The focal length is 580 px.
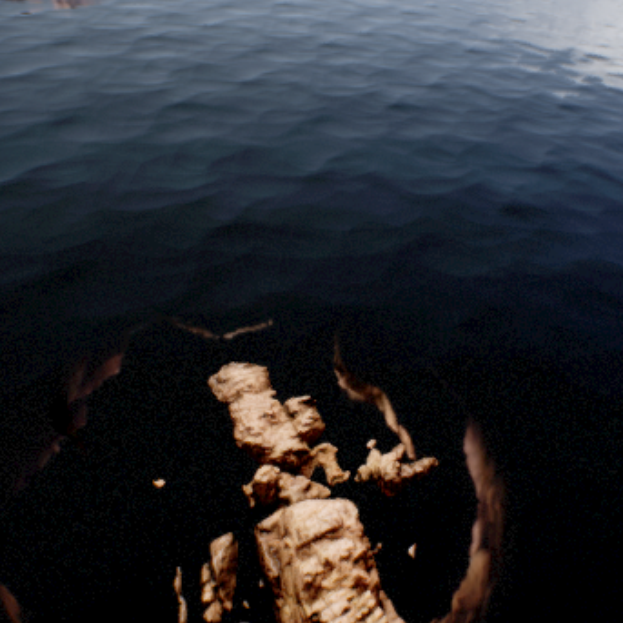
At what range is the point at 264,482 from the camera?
64.9 ft

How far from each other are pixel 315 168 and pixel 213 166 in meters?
7.28

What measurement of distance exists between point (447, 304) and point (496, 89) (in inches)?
1668

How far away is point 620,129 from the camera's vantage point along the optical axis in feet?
188

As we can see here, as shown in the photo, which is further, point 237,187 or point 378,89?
point 378,89

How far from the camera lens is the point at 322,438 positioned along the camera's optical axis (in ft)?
75.2

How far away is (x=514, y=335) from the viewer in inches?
1156

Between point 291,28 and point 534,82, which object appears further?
point 291,28

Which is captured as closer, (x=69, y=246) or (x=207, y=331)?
(x=207, y=331)

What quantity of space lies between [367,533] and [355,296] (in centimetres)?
1370

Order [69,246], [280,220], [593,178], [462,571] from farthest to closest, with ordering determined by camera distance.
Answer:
[593,178] → [280,220] → [69,246] → [462,571]

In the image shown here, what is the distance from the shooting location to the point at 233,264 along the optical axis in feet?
105

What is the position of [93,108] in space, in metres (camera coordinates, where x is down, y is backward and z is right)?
(-16.03, -46.99, -17.11)

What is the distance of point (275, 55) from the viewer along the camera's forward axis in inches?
2530

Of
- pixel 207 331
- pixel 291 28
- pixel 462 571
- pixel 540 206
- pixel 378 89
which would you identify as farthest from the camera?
pixel 291 28

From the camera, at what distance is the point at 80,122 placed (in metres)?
44.5

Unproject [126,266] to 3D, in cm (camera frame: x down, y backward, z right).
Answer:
(-236, -3081, -961)

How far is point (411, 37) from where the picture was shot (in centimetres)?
7816

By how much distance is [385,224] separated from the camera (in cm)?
3713

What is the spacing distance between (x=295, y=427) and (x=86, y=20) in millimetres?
62045

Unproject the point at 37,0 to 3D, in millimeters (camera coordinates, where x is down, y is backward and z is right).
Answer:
(-36554, -70751, -32182)

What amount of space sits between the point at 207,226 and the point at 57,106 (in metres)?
21.0

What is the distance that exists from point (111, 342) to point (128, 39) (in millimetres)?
48471
